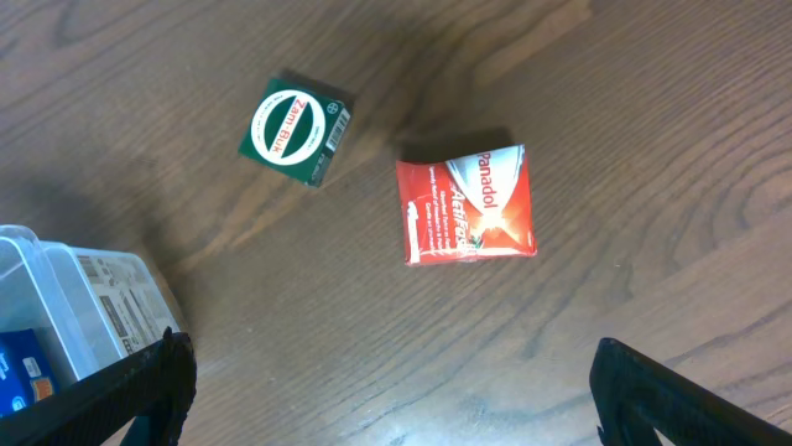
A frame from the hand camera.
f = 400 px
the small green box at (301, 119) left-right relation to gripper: left
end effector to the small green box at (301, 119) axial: 21.8 cm
